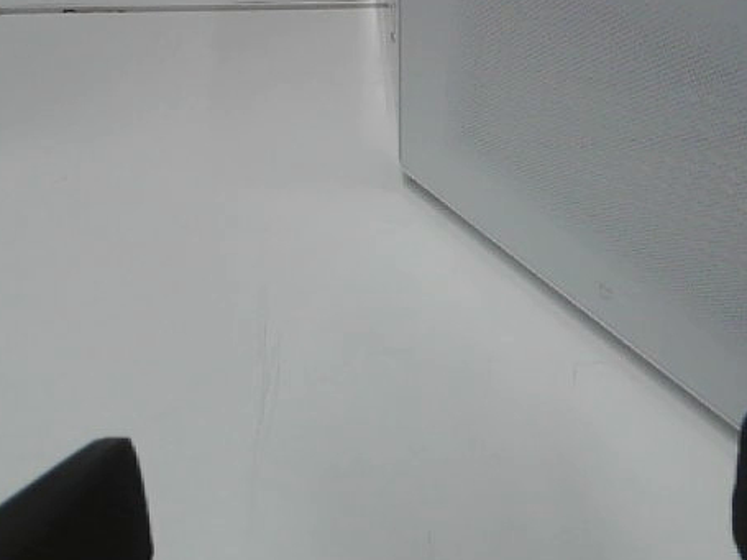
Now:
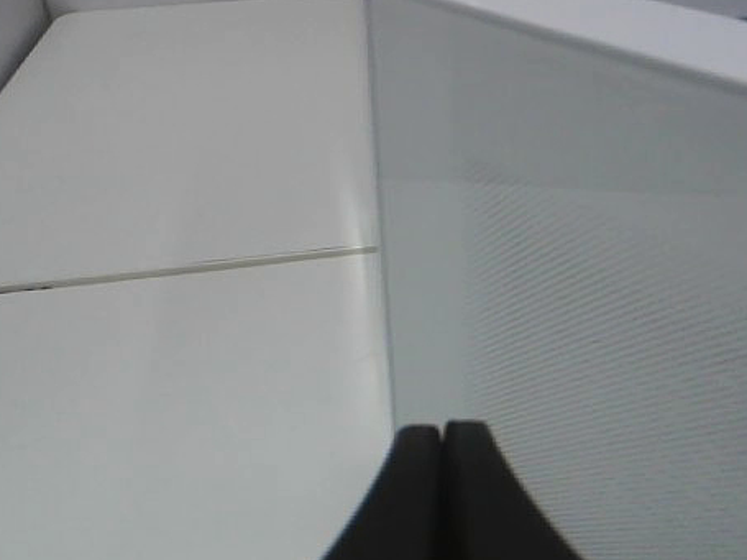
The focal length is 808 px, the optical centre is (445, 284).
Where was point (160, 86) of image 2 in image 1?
out of view
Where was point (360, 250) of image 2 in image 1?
[374, 5]
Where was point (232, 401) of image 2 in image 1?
[274, 104]
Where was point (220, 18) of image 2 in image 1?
out of view
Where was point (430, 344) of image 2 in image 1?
[425, 28]
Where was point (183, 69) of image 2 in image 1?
out of view
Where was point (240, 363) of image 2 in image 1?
[280, 79]
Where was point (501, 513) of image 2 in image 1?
on the gripper
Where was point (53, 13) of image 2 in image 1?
out of view
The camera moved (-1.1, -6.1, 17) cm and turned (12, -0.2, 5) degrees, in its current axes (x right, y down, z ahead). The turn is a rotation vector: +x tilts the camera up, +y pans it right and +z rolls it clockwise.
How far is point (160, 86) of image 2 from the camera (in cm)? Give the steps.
Match in image 1: out of view, so can't triangulate
Estimated depth ≈ 85.9 cm
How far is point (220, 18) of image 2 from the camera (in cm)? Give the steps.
Match in image 1: out of view, so can't triangulate
Estimated depth ≈ 103.1 cm
